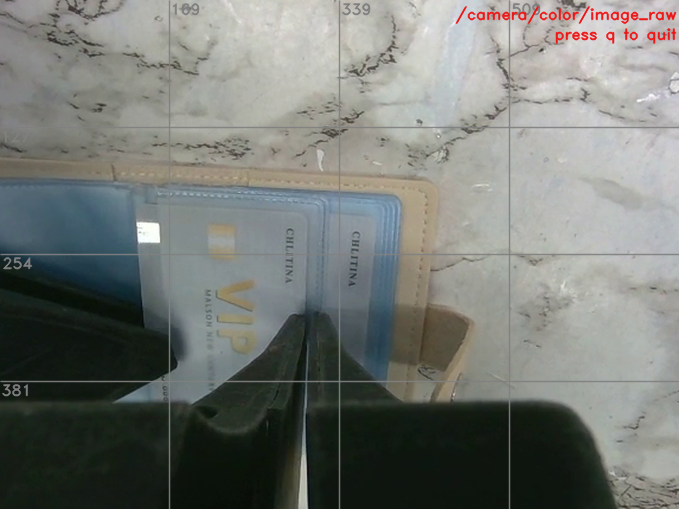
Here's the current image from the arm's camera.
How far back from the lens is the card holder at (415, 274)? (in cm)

15.0 cm

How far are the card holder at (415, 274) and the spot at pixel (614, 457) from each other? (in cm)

10.2 cm

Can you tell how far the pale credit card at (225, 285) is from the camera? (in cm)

15.1 cm

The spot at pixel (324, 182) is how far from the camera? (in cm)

14.5 cm

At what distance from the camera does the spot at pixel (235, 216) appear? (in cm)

14.6 cm

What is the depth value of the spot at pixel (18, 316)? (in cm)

11.8 cm

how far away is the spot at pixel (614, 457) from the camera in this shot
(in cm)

16.7 cm

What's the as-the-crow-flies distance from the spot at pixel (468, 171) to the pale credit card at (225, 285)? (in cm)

8.4 cm

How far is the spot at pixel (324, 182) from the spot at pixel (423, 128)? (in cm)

3.4 cm

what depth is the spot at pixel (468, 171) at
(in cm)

14.1 cm

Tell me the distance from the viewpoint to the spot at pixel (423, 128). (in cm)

13.8 cm

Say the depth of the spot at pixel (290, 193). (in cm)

14.5 cm

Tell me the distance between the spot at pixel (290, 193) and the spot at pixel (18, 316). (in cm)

8.2 cm

